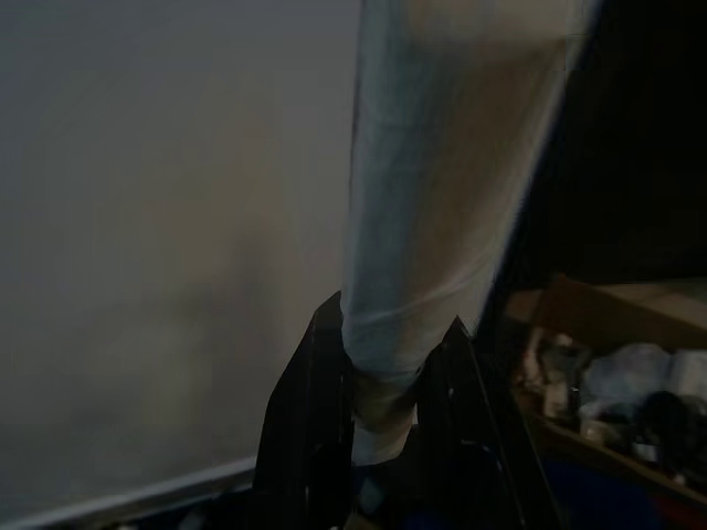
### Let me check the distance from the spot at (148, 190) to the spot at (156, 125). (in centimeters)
around 5 centimeters

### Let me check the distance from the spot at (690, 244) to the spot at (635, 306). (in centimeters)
around 18 centimeters

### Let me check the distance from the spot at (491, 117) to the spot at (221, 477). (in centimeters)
around 70 centimeters

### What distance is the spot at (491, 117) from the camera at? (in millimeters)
around 57 millimeters

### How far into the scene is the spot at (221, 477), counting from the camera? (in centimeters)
around 64 centimeters

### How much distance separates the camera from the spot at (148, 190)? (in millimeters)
around 289 millimeters

